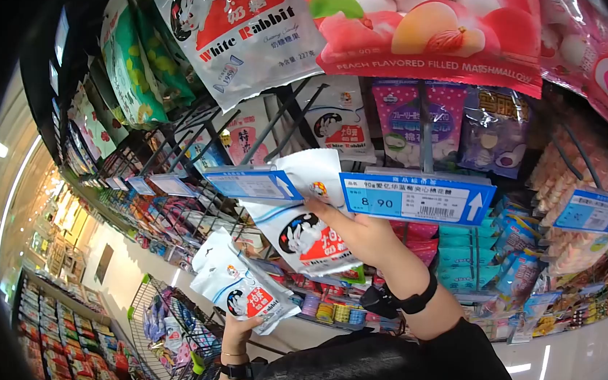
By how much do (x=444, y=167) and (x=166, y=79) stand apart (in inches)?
17.34

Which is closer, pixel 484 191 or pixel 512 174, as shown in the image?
pixel 484 191

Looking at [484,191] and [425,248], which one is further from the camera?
[425,248]

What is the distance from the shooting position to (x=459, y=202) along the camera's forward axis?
0.377ft

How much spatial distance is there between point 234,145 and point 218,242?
0.187m

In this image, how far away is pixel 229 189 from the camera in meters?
0.206

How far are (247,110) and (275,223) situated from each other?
0.756ft

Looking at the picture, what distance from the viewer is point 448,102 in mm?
251

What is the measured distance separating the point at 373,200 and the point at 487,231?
0.415m

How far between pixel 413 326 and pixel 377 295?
9.4 cm

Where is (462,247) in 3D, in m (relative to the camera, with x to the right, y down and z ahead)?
(0.323, 0.115, 0.360)

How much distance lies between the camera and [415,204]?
132mm

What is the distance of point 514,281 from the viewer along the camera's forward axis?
277 millimetres

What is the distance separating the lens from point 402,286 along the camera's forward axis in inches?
9.31

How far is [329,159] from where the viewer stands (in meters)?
0.208

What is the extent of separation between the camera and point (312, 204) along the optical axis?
0.232m

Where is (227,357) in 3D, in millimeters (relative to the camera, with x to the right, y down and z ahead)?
(-172, 343, 349)

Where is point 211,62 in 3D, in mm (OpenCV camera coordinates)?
(-84, -112, 161)

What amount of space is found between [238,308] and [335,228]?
0.899ft

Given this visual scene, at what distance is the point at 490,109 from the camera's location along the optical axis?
0.256 m
